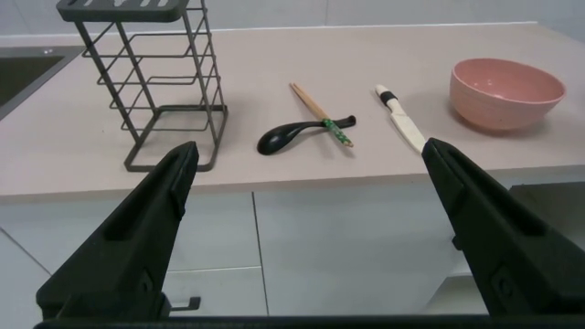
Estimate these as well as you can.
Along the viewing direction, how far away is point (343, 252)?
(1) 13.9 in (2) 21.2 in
2
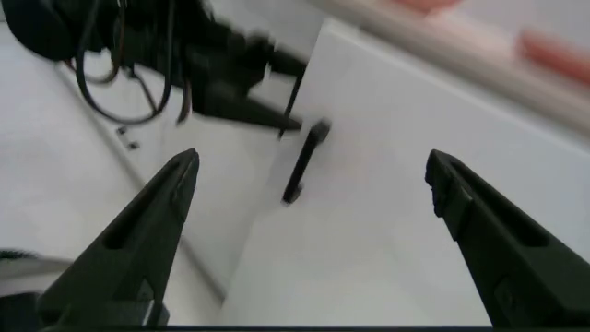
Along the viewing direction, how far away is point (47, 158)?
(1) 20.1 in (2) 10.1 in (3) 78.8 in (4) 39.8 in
4
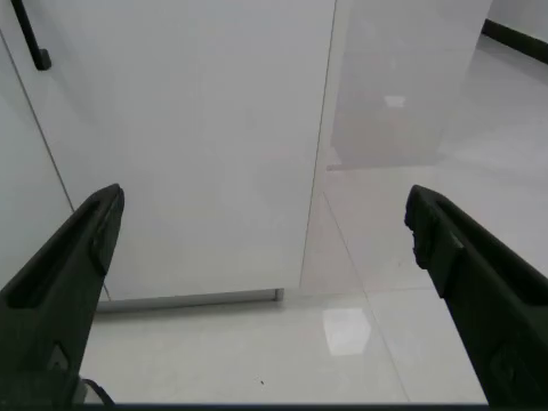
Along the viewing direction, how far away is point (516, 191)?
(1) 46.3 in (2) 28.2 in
1
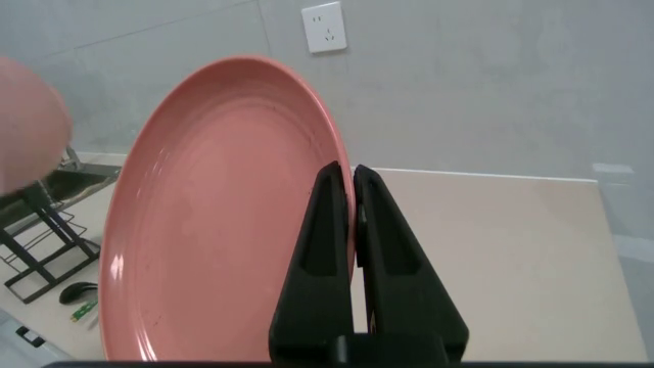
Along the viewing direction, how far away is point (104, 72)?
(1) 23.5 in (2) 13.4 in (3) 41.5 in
3
